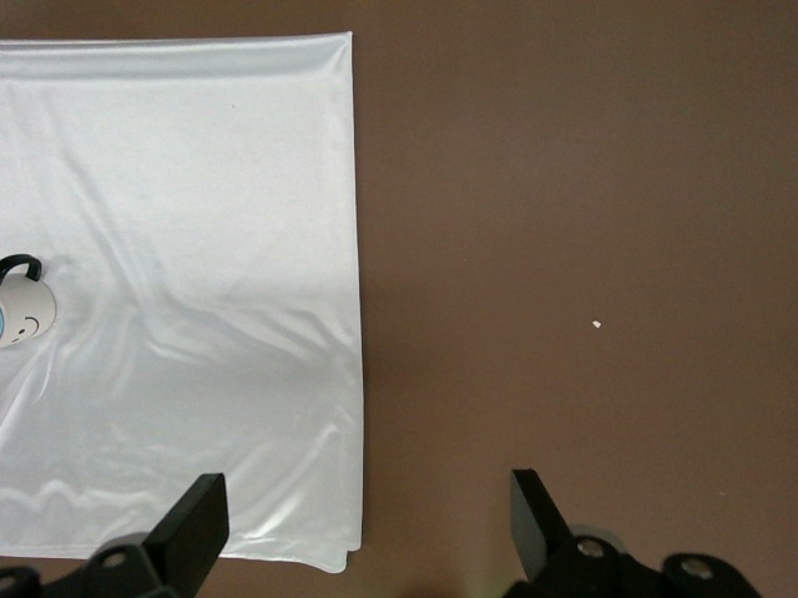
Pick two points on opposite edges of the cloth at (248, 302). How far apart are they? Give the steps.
True size ~ 40.6 cm
Edge pixels: (57, 302), (358, 302)
Size in the image = 358 - 57 = 301 px
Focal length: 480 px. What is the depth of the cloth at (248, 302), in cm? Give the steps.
Distance = focal length * true size / size in the image = 480 * 40.6 / 301 = 64.7 cm
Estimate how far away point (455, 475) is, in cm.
66.6
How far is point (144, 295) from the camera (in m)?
0.638
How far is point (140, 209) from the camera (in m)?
0.618
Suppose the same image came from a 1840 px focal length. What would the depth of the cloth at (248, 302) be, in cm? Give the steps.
Distance = focal length * true size / size in the image = 1840 * 40.6 / 301 = 248.2 cm
